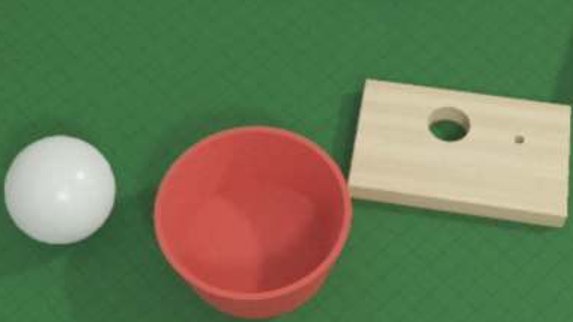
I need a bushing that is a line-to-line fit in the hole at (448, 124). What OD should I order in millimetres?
around 17 mm

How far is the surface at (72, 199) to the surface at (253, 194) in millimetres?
around 71 mm

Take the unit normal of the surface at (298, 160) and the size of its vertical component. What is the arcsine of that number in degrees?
around 11°

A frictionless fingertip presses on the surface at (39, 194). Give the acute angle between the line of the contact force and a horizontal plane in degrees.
around 54°

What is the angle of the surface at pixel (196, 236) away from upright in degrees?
around 89°

